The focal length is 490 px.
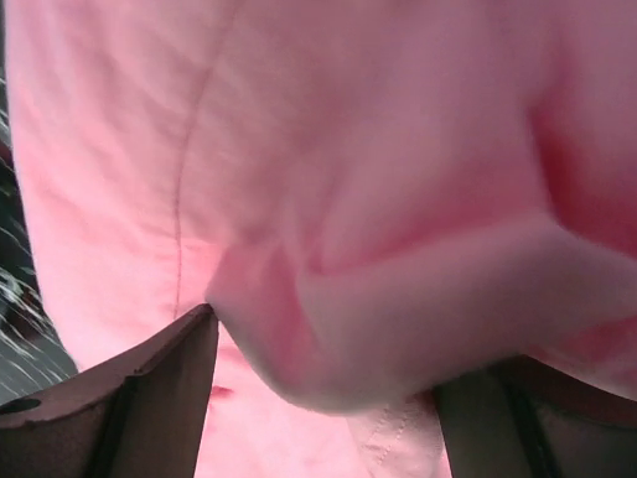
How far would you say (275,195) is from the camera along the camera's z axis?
12.8 centimetres

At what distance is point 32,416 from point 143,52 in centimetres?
9.2

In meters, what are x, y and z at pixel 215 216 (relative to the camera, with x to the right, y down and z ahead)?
(-0.029, -0.006, 0.139)

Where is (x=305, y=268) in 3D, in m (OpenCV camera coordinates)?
(-0.003, 0.007, 0.123)

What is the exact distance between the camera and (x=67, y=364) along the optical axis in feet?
1.197

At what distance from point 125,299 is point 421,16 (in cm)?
13.4

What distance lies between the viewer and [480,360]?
0.100 m

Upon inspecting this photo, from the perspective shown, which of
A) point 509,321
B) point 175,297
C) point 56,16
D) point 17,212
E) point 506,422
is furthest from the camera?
point 17,212

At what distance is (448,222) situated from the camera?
0.105 meters

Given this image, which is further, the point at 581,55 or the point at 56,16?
the point at 56,16

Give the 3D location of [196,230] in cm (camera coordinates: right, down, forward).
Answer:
(-3.6, -0.2, 14.4)

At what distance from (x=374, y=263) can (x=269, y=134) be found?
41mm

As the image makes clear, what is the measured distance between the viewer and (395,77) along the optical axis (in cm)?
10.1

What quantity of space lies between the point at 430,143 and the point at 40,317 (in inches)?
12.42

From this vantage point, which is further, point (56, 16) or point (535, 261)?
point (56, 16)

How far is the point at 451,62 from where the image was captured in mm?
95

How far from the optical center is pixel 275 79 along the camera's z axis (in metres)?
0.113

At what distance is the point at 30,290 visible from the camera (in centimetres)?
30.1

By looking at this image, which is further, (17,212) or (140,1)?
(17,212)

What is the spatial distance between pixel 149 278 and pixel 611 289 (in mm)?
133

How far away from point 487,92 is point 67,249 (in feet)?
0.485

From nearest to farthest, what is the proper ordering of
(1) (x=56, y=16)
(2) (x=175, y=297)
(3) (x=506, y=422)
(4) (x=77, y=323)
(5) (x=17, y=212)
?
(3) (x=506, y=422) < (1) (x=56, y=16) < (2) (x=175, y=297) < (4) (x=77, y=323) < (5) (x=17, y=212)

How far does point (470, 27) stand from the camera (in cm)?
9.1
